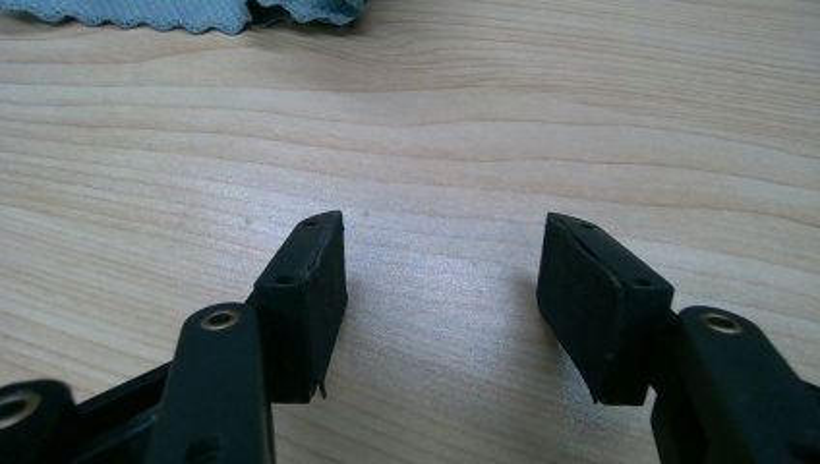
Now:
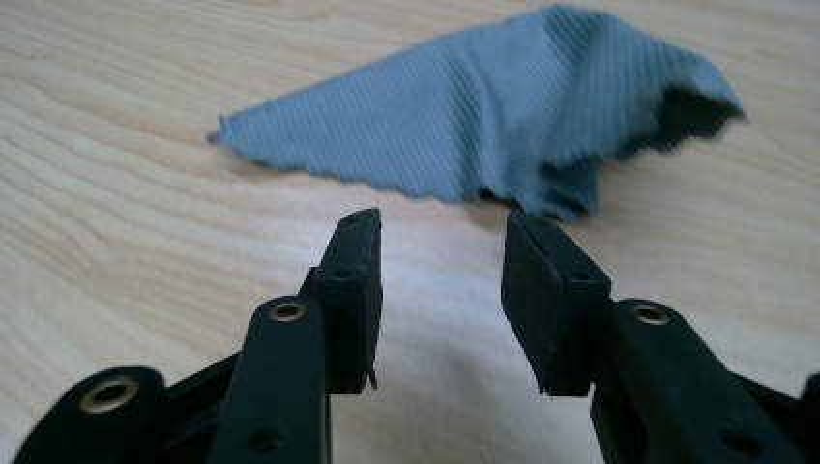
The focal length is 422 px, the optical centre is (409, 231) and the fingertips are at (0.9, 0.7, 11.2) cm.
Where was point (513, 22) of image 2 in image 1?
out of view
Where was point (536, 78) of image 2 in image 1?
out of view
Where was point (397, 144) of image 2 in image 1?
out of view
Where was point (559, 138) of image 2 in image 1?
out of view
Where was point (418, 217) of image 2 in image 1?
[199, 49]
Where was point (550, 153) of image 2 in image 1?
out of view
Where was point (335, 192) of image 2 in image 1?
[113, 37]
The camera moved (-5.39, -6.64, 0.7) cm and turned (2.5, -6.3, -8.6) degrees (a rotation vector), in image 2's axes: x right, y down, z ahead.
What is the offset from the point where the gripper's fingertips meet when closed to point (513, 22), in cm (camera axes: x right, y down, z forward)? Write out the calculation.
In image 1: out of view, so can't triangulate
Depth ≈ 20.9 cm
Right of the camera ≈ 5.2 cm
Down from the camera ≈ -10.5 cm
From the fingertips = (right, down, depth) - fingertips = (5.2, -10.5, 20.9) - (0.9, 0.7, 11.2) = (4.3, -11.2, 9.7) cm
Would closing now pinch that exact spot? no
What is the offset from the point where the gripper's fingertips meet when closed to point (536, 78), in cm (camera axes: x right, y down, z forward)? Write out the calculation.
In image 1: out of view, so can't triangulate
Depth ≈ 19.0 cm
Right of the camera = (x - centre x) × depth / focal length = (536 - 409) × 19.0 / 422 = 5.7 cm
Down from the camera = (y - centre y) × depth / focal length = (78 - 231) × 19.0 / 422 = -6.9 cm
From the fingertips = (right, down, depth) - fingertips = (5.7, -6.9, 19.0) - (0.9, 0.7, 11.2) = (4.8, -7.6, 7.8) cm
Would closing now pinch that exact spot? no
